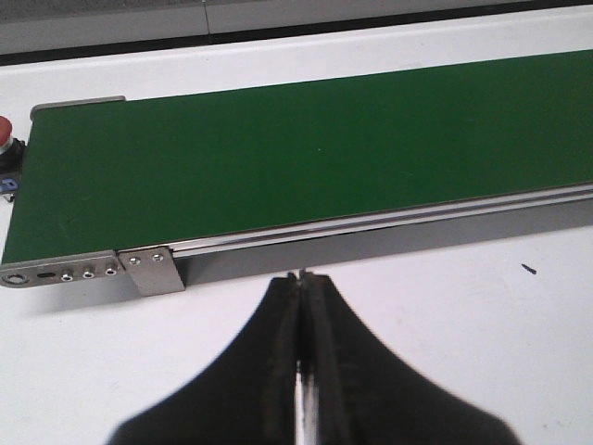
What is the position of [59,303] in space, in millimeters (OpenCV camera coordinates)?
(-187, 80, 361)

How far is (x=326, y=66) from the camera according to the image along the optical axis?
533mm

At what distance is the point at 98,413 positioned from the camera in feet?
1.035

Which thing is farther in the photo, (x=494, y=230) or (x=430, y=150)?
(x=494, y=230)

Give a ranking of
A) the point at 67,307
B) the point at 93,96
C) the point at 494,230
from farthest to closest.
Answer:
the point at 93,96 → the point at 494,230 → the point at 67,307

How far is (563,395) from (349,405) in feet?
1.122

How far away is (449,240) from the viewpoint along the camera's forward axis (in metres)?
0.403

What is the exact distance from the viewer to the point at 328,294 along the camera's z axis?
0.098m

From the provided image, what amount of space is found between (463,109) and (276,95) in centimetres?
16.2

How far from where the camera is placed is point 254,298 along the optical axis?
367 mm

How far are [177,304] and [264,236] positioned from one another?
3.80 inches

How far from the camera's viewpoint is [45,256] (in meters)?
0.308

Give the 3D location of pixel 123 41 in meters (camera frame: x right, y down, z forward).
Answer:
(-0.205, -0.190, 0.541)

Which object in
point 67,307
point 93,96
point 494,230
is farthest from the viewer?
point 93,96

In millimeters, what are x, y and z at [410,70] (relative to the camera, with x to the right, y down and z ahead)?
(104, -121, 420)

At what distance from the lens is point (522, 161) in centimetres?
35.8

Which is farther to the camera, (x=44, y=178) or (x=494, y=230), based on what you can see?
(x=494, y=230)

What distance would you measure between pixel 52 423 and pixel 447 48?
0.540 meters

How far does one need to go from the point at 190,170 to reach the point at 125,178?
49mm

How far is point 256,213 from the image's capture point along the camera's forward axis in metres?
0.330

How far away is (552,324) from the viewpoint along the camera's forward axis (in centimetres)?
35.8

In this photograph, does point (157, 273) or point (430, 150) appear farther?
point (430, 150)

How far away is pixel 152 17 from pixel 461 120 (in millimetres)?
362
